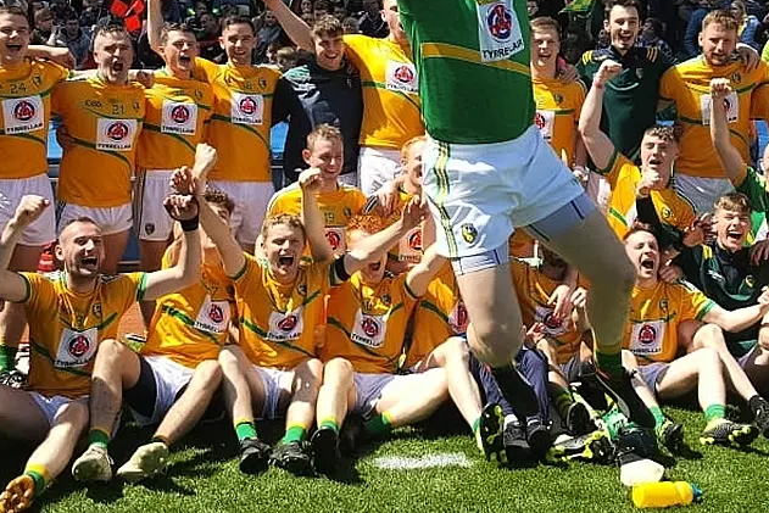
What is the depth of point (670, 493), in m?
4.422
